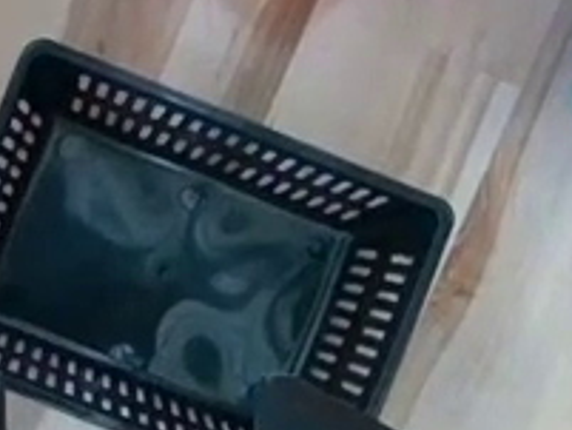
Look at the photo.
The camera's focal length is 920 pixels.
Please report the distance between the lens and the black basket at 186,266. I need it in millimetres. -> Roughly 366 mm.
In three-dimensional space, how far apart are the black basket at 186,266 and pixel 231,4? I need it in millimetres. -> My estimate is 106 mm.
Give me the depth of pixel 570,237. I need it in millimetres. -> I'd estimate 408 mm.
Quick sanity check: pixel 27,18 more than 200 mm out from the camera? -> yes
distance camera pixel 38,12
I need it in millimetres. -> Close to 356 mm.
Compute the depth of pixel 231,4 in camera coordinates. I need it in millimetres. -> About 376 mm.
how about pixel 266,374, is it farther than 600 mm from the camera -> no
